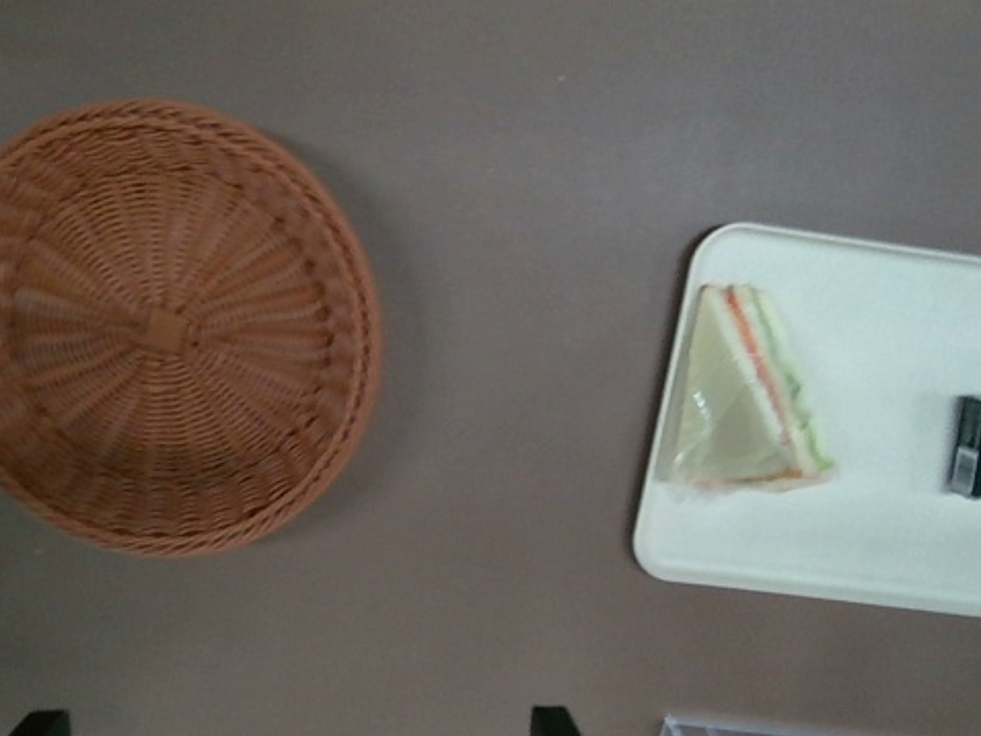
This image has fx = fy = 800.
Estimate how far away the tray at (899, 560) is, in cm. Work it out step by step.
Real span ≈ 26.9 cm
Edges: (845, 600), (887, 244)
Span in the image = √((887 − 845)² + (600 − 244)²) = 358 px
Distance from the camera = focal length × real span ÷ span in the image = 800 × 26.9 ÷ 358 = 60.1 cm
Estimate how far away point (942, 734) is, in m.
0.643
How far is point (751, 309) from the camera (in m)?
0.562
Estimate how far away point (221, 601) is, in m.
0.609
